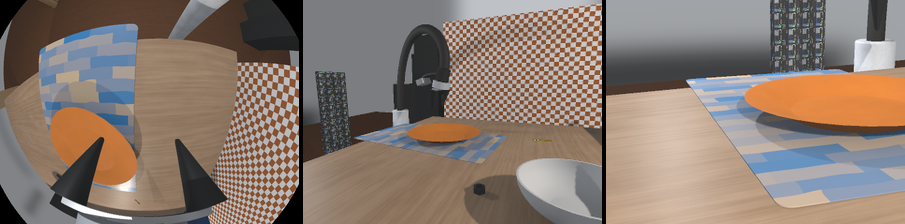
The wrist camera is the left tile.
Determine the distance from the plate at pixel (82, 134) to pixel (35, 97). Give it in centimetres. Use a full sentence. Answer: distance from the plate at pixel (82, 134) to pixel (35, 97) is roughly 20.2 cm
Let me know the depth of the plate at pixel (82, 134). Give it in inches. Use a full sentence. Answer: The plate at pixel (82, 134) appears at a camera distance of 7.5 in.
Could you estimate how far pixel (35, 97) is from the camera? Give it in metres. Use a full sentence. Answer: Pixel (35, 97) appears at a camera distance of 0.161 m.
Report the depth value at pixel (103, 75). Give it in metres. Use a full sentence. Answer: Pixel (103, 75) has a depth from the camera of 0.155 m.
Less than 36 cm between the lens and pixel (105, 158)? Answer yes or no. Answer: yes
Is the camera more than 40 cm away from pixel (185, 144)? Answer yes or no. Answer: no
